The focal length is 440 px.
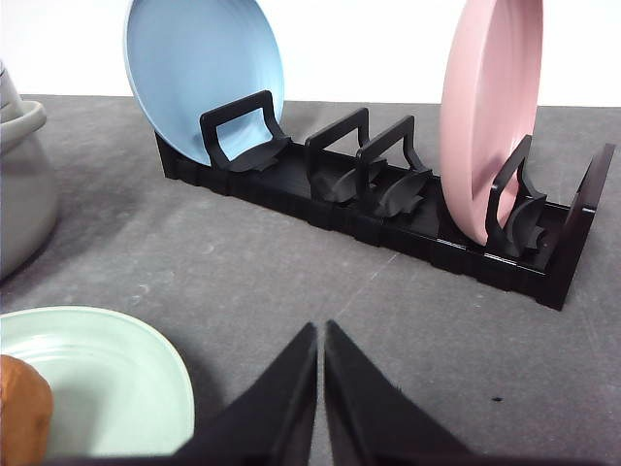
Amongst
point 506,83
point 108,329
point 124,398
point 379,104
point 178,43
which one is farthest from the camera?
point 379,104

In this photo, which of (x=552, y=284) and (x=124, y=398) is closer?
(x=124, y=398)

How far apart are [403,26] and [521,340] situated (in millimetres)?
509

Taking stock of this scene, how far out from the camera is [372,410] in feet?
0.259

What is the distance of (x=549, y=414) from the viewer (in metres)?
0.235

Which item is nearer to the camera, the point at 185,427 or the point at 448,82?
the point at 185,427

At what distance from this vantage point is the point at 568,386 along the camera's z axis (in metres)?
0.249

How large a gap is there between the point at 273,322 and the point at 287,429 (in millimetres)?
225

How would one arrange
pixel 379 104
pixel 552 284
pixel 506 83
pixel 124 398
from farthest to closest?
pixel 379 104 > pixel 506 83 > pixel 552 284 > pixel 124 398

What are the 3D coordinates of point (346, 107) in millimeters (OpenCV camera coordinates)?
(43, -193, 680)

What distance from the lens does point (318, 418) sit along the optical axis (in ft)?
0.776

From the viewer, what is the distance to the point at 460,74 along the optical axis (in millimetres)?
246

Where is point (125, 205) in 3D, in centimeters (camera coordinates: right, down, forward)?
(-19.0, -2.6, 43.4)

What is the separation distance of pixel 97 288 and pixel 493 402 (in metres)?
0.278

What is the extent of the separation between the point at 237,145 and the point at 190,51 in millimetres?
103

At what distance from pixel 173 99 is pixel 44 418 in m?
0.316

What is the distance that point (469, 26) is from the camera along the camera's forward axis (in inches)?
9.61

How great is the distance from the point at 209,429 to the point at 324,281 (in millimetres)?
259

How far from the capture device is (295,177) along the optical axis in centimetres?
46.7

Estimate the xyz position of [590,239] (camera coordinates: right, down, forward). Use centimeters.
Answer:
(22.8, 0.6, 37.1)

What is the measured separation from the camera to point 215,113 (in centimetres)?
43.4

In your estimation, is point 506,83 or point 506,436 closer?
point 506,436

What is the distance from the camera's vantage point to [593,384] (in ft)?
0.819
